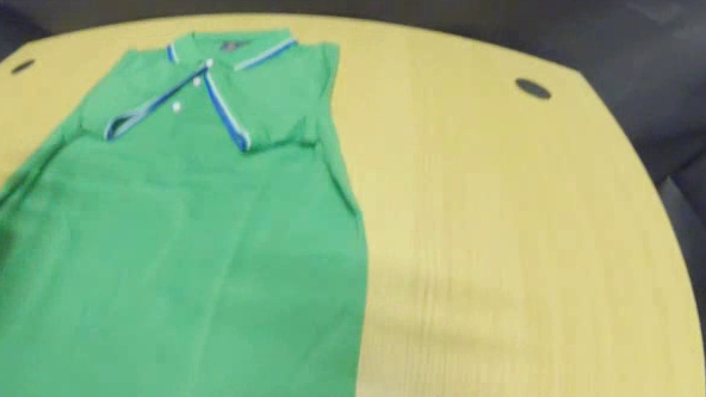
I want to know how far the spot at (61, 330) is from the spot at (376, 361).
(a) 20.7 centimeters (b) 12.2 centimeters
a

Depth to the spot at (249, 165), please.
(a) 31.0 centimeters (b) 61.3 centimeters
a

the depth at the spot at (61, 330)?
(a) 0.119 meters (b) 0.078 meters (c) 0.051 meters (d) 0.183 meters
d

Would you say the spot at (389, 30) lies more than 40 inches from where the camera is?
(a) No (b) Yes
a

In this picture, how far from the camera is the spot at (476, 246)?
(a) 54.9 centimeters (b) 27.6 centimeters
b

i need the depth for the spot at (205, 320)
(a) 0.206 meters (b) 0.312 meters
a

